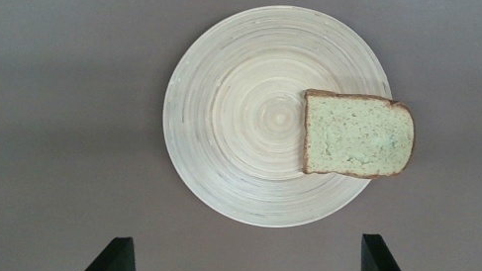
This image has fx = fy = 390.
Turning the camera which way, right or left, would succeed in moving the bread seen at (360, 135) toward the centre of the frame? Right
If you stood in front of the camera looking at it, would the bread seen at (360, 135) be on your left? Yes
